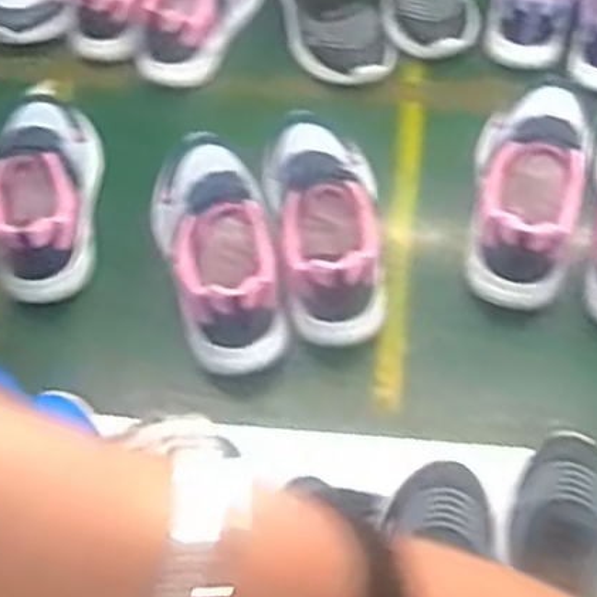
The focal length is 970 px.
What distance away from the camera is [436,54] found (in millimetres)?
931

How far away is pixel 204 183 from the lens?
83.7 centimetres

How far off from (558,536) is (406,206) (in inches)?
13.85

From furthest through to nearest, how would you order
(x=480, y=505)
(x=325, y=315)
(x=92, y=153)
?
1. (x=92, y=153)
2. (x=325, y=315)
3. (x=480, y=505)

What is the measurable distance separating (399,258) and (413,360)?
0.09m

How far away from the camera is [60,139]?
2.838 feet

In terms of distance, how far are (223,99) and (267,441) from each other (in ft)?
1.32

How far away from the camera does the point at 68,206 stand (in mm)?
807

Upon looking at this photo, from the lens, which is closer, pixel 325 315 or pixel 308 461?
pixel 308 461

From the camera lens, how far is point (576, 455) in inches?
26.75

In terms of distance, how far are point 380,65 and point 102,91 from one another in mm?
278

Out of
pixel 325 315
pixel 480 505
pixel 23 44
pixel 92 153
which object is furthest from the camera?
pixel 23 44

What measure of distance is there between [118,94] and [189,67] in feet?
0.25

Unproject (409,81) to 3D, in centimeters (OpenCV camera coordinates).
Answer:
(11.0, -21.6, 94.7)

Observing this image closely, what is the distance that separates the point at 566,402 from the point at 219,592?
0.68 m

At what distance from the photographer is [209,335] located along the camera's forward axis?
777 millimetres

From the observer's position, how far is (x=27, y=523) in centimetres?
17.6

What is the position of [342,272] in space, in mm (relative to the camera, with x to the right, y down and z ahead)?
(34, -20, 741)

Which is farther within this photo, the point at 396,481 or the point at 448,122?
the point at 448,122

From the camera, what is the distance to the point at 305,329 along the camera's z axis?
79.2cm

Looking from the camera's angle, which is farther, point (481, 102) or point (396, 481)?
point (481, 102)

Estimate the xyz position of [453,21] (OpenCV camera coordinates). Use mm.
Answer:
(152, -273, 932)

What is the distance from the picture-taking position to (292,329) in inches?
31.25
